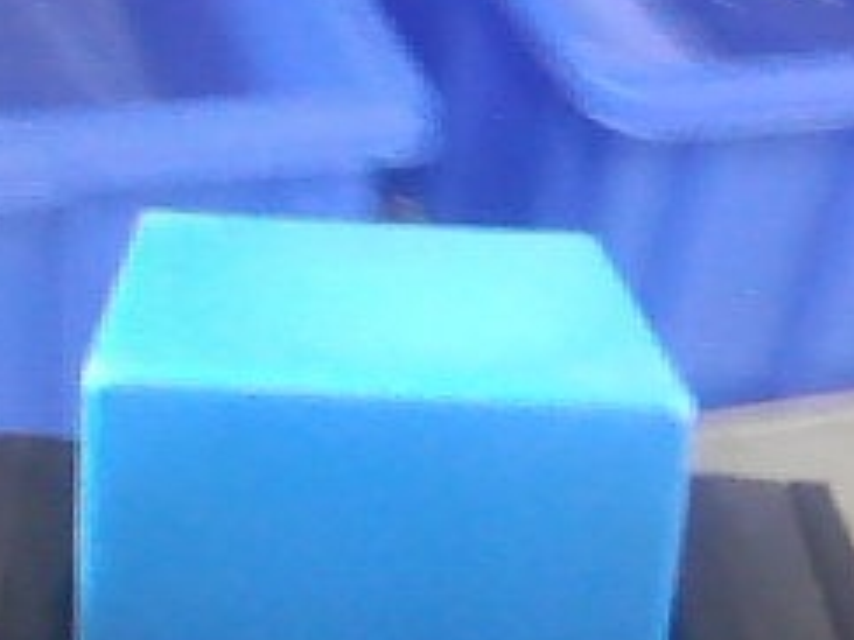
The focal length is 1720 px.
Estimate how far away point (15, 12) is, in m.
0.877
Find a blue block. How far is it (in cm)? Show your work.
Location: (386, 452)
Opposite edges: (83, 554), (670, 584)
Span in pixels = sqrt((670 - 83)**2 + (584 - 554)**2) = 588 px
True span ~ 3.4 cm
Distance from the camera = focal length * true span / span in pixels = 1720 * 3.4 / 588 = 9.9 cm
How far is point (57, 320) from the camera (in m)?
0.531
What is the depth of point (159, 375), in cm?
9.5
